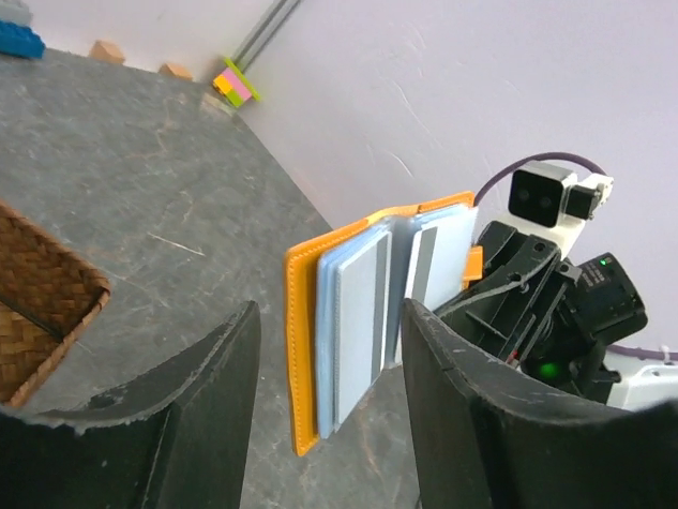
Q: Does the extended centerline of the gripper come within 2 in of the card holder near x=301, y=257? Reply YES or NO.
A: YES
